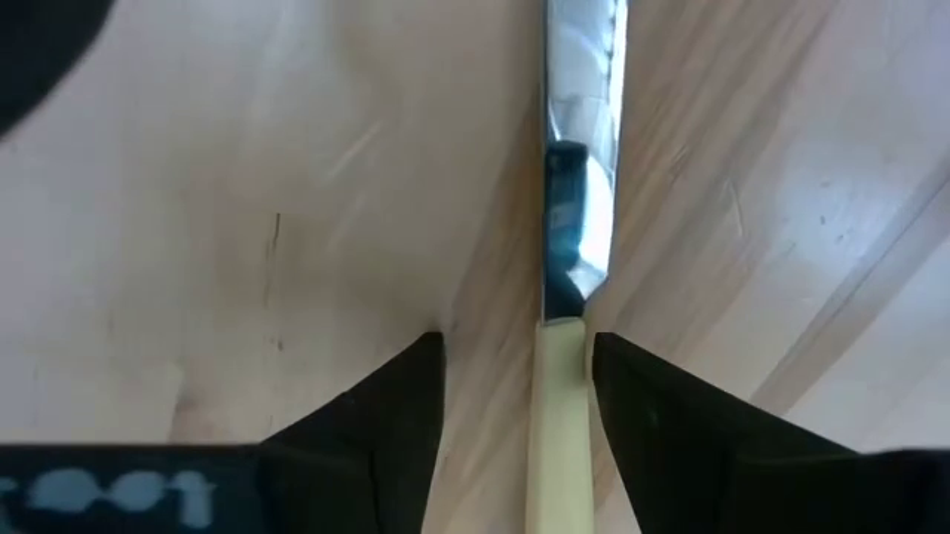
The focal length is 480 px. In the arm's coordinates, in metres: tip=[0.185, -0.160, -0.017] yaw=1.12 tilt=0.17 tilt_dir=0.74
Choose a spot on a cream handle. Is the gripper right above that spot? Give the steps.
Cream handle: pixel (558, 450)
Going straight down, the gripper lands at: (522, 355)
Error right in the picture: about 0.008 m
Error up in the picture: about -0.023 m
Picture right, in the arm's axes = (cos(yaw), sin(yaw)) = (cos(1.12), sin(1.12)) = (0.436, 0.900)
Picture up, in the arm's axes = (-sin(yaw), cos(yaw)) = (-0.900, 0.436)
Move = error right * picture right + error up * picture up = 0.008 * (0.436, 0.900) + (-0.023) * (-0.900, 0.436) = (0.024, -0.003) m
New position = tip + move = (0.185, -0.160) + (0.024, -0.003) = (0.209, -0.163) m
Length of the move = sqrt(0.024^2 + (-0.003)^2) = 0.024 m
Lined up (within 0.02 m)? 0.024 >= 0.02, so no
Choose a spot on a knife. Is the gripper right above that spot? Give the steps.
Knife: pixel (585, 28)
Going straight down, the gripper lands at: (522, 355)
Error right in the picture: about 0.008 m
Error up in the picture: about 0.067 m
Picture right, in the arm's axes = (cos(yaw), sin(yaw)) = (cos(1.12), sin(1.12)) = (0.436, 0.900)
Picture up, in the arm's axes = (-sin(yaw), cos(yaw)) = (-0.900, 0.436)
Move = error right * picture right + error up * picture up = 0.008 * (0.436, 0.900) + 0.067 * (-0.900, 0.436) = (-0.057, 0.036) m
New position = tip + move = (0.185, -0.160) + (-0.057, 0.036) = (0.128, -0.124) m
Length of the move = sqrt((-0.057)^2 + 0.036^2) = 0.067 m
Lined up (within 0.02 m)? 0.067 >= 0.02, so no
